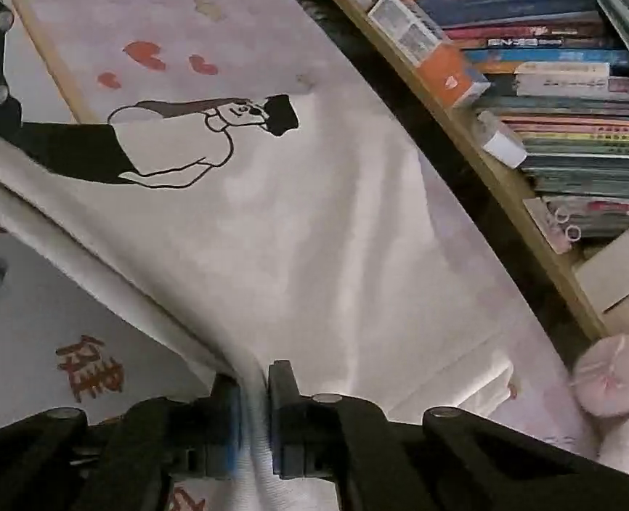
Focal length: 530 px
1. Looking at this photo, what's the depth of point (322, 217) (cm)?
about 33 cm
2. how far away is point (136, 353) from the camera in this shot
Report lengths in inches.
about 9 in
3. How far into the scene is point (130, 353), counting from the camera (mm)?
about 227 mm
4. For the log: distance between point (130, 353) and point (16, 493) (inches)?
about 7 in
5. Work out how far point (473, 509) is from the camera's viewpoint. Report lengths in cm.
about 7 cm
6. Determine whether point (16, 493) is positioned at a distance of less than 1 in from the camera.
no
